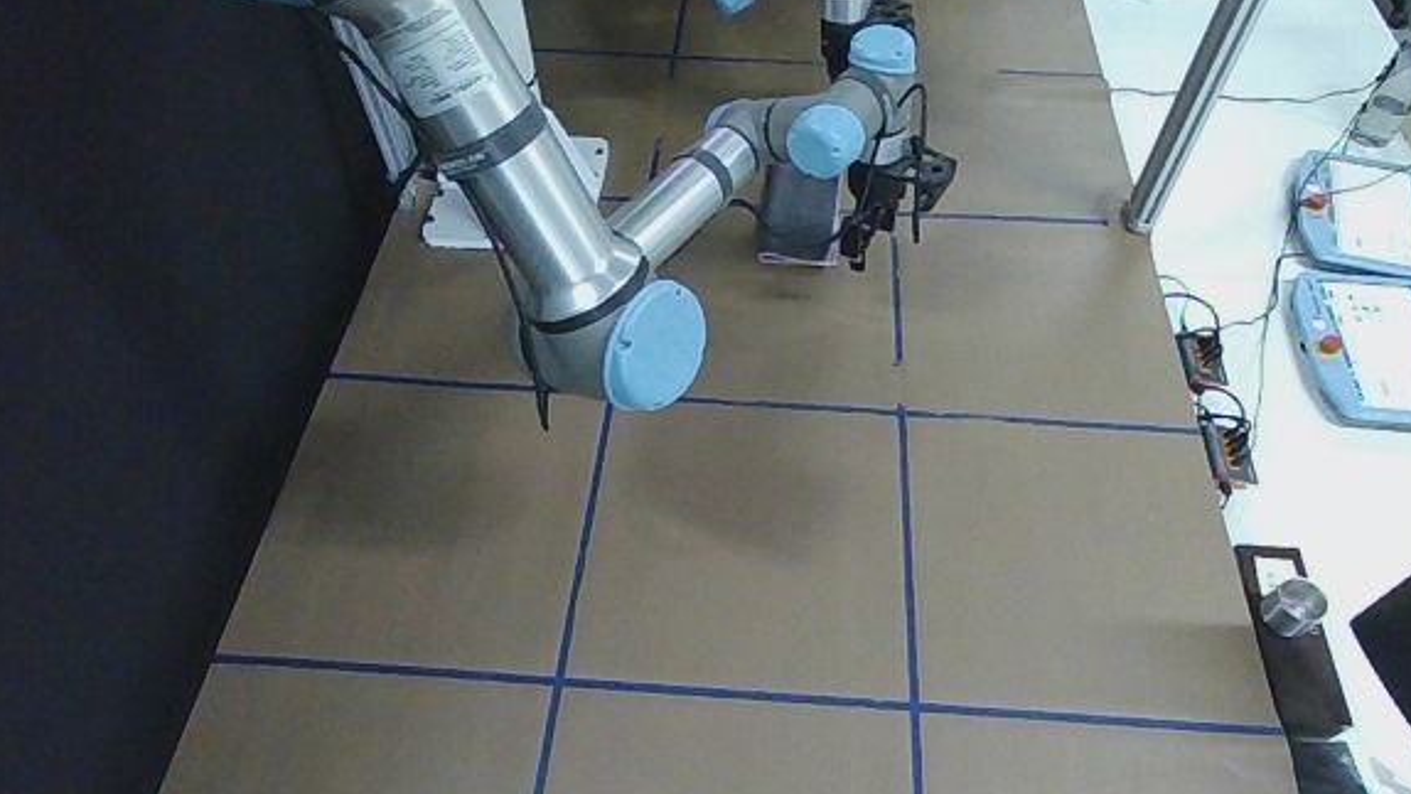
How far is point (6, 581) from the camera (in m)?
0.830
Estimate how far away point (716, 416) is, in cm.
123.3
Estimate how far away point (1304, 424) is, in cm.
135.3
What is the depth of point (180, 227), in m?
1.040
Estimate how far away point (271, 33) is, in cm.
118.4
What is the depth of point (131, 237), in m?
0.956
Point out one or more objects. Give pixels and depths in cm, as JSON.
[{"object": "aluminium frame post", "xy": [1237, 28], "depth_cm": 114.5}, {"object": "silver metal cylinder", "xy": [1296, 605], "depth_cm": 108.6}, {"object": "black metal plate", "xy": [1308, 691], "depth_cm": 105.3}]
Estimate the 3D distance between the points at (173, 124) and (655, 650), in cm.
79.4
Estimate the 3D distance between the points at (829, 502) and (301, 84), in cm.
95.2
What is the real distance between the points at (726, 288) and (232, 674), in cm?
81.4
